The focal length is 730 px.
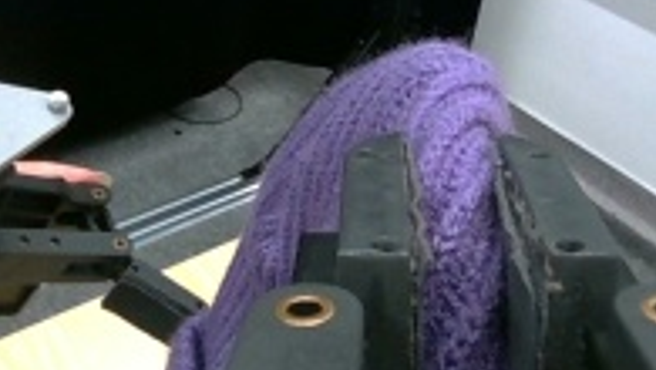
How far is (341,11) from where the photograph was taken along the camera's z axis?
1789 millimetres

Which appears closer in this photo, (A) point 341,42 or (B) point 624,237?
(B) point 624,237

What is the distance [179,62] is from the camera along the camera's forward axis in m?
1.68

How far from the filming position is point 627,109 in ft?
4.96

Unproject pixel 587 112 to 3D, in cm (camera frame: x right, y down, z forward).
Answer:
(58.8, -16.4, 160.7)

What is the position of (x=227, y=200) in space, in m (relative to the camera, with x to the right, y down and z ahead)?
(-0.214, 0.031, 1.616)

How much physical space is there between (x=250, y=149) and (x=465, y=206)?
5.469 ft

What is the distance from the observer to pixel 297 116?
73.17 inches

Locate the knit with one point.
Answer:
(415, 149)

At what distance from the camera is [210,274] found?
61.5cm

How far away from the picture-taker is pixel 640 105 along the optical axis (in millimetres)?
1481

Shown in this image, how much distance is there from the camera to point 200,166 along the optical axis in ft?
5.55

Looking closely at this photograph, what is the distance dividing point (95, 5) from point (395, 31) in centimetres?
60.2

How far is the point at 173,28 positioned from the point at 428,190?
5.213 ft

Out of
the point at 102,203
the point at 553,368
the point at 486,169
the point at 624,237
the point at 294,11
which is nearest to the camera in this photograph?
the point at 553,368

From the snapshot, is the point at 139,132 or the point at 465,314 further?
the point at 139,132

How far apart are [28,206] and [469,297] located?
0.21 meters

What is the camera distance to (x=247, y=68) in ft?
6.58
